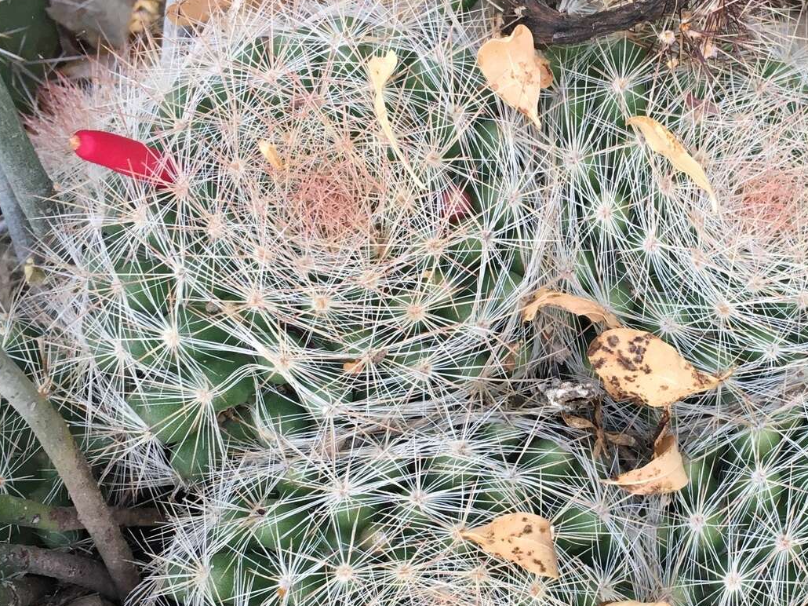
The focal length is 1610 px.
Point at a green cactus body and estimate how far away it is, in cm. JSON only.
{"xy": [289, 230], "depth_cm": 23.6}
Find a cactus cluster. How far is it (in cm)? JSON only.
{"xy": [520, 512], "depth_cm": 23.7}
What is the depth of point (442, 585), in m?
0.232
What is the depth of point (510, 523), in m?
0.234
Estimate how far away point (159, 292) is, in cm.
24.3
